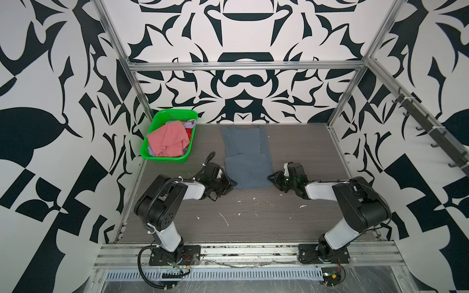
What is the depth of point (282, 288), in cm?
68.5
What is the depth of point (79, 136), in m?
0.67
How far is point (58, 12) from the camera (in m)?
0.60
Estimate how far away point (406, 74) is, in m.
0.74
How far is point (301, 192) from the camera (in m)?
0.72
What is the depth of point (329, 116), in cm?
123.7
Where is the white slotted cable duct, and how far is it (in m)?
(297, 272), 0.719 m
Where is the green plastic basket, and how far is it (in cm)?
(162, 116), 117.5 cm
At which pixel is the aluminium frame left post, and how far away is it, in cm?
(103, 13), 76.5 cm
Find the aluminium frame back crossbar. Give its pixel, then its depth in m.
(308, 63), 0.977 m
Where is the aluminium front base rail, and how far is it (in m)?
(110, 255), 0.766 m
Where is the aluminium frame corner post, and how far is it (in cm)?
(399, 5), 74.3 cm
